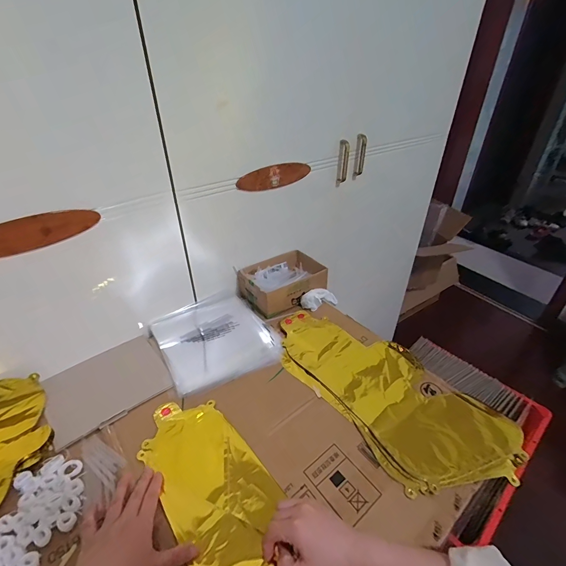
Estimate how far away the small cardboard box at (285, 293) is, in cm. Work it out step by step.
Endpoints: (243, 299), (327, 267)
Physical span: about 22.3 cm
Apparent span = sqrt((327 - 243)^2 + (299 - 267)^2) = 90 px
Focal length: about 320 px
Distance from the camera = focal length * physical span / apparent span = 320 * 22.3 / 90 = 79.3 cm
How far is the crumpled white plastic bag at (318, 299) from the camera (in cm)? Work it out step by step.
Endpoints: (300, 303), (334, 295)
Physical span: about 8.4 cm
Apparent span = sqrt((334 - 300)^2 + (303 - 295)^2) = 35 px
Distance from the camera = focal length * physical span / apparent span = 320 * 8.4 / 35 = 76.8 cm
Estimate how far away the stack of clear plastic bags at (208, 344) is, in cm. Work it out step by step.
Endpoints: (168, 371), (277, 332)
Physical span: about 24.2 cm
Apparent span = sqrt((277 - 168)^2 + (371 - 332)^2) = 116 px
Distance from the camera = focal length * physical span / apparent span = 320 * 24.2 / 116 = 66.8 cm
